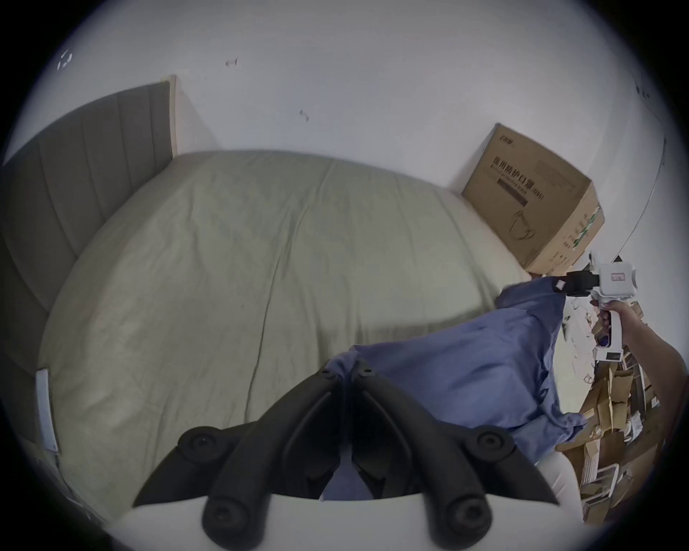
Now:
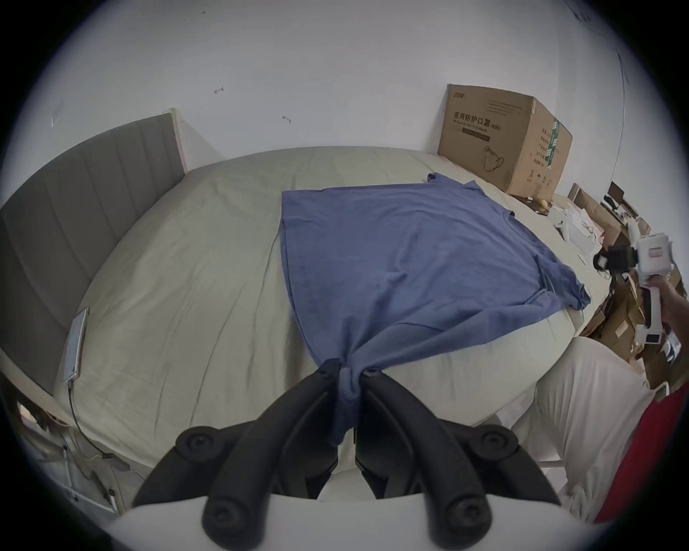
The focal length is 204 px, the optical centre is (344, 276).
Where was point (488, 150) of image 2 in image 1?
[521, 216]
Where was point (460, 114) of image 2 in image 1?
[501, 162]
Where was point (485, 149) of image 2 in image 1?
[517, 213]
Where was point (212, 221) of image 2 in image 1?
[171, 286]
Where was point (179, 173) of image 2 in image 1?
[165, 158]
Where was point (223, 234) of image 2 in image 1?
[183, 327]
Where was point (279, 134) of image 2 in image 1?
[290, 132]
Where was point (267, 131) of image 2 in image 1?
[277, 126]
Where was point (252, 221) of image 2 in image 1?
[221, 312]
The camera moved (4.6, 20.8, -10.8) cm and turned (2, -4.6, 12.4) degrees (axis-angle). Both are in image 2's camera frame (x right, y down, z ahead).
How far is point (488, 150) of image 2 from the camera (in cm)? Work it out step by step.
Match in image 1: (521, 216)
Lens distortion: too large to triangulate
Depth by eye ~ 71.2 cm
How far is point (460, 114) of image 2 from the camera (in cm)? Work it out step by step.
Match in image 1: (501, 162)
Lens distortion: too large to triangulate
Depth by eye ~ 79.0 cm
